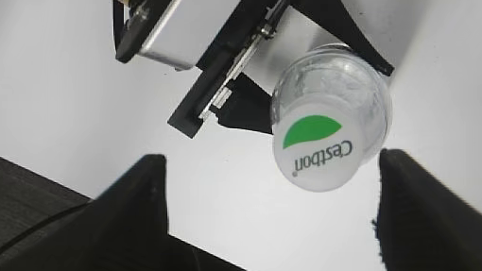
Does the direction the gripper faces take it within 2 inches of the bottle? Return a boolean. true
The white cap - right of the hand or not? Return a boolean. true
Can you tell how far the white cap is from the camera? From where the picture was taken, the white cap is about 5.9 inches away.
